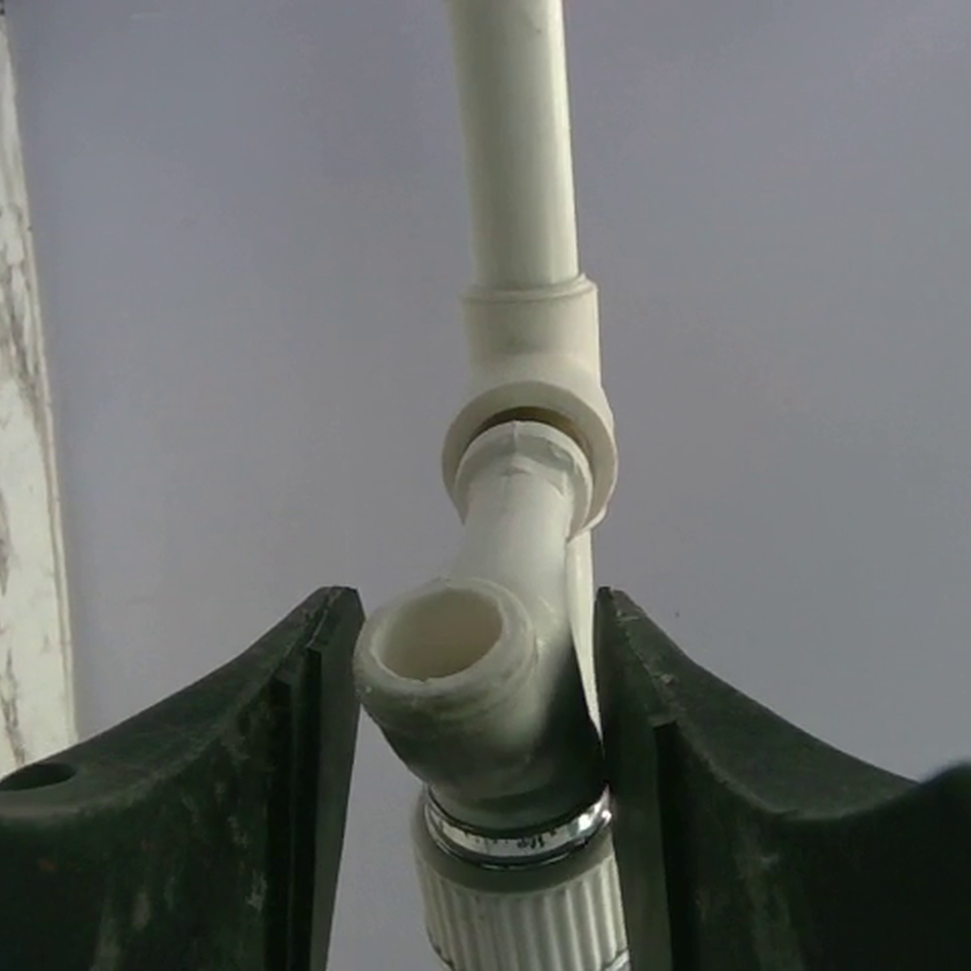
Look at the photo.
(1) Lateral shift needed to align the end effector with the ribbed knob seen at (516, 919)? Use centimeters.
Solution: right: 0.7 centimetres
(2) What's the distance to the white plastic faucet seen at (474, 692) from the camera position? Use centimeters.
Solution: 9.4 centimetres
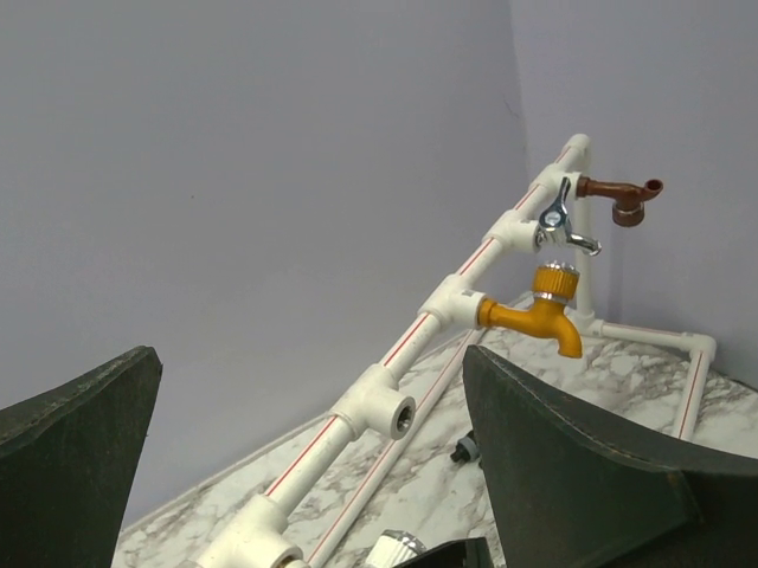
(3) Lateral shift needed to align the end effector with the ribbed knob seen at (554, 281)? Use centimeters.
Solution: right: 20.8 centimetres
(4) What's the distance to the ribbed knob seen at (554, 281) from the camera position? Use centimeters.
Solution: 46.3 centimetres
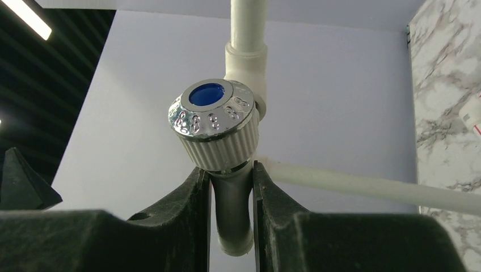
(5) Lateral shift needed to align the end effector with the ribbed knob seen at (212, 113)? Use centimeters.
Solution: left: 0.7 centimetres
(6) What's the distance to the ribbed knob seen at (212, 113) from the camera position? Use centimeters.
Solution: 10.6 centimetres
